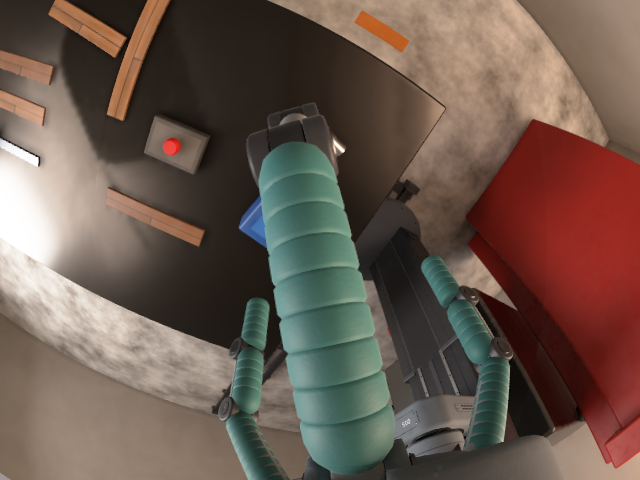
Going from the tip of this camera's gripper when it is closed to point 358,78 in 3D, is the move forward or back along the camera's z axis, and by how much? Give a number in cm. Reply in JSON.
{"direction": "forward", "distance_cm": 32.7}

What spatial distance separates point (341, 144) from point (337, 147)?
0.011 m

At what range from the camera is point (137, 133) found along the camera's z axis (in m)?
0.517

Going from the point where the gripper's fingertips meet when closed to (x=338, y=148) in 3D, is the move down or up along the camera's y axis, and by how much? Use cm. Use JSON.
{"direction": "up", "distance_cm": 18.2}

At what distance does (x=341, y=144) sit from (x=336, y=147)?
0.013 meters

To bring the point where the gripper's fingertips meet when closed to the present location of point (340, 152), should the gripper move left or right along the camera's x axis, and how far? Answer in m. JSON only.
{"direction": "right", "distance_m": 0.033}

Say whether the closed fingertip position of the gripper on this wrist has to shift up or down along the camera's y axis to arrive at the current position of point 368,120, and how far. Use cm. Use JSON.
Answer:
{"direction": "up", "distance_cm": 24.6}

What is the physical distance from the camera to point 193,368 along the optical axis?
2.152 meters

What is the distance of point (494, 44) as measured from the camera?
1.011m

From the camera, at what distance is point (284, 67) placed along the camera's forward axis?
0.483m

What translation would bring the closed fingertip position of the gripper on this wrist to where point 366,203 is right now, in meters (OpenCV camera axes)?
(0.099, -0.085, 0.475)

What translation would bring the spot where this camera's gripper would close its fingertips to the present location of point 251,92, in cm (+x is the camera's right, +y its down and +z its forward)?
(-14.2, -29.0, 32.8)

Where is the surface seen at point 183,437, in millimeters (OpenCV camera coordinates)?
(-1415, 2047, 2271)

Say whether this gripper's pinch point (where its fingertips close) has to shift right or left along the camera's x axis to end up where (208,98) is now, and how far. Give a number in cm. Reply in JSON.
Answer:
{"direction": "left", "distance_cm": 23.0}

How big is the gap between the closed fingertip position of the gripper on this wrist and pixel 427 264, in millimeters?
65

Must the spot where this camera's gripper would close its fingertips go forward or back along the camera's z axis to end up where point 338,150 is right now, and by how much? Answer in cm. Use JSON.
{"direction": "forward", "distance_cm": 37.6}

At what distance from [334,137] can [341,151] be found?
31mm

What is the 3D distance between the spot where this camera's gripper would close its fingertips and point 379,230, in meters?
1.100

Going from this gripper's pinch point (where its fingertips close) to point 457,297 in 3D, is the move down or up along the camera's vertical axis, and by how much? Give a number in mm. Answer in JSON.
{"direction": "down", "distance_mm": 32}

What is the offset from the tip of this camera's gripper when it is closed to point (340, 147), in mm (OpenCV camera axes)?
(33, -184, 374)
